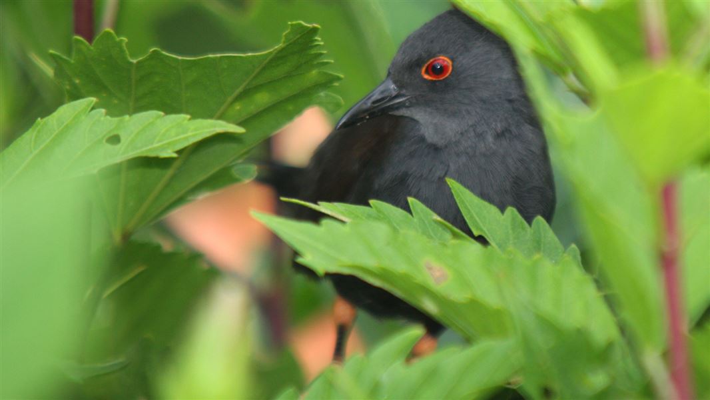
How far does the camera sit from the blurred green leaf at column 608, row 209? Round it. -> 42cm
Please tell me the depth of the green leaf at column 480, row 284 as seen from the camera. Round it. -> 46cm
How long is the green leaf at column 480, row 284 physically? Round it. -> 13cm
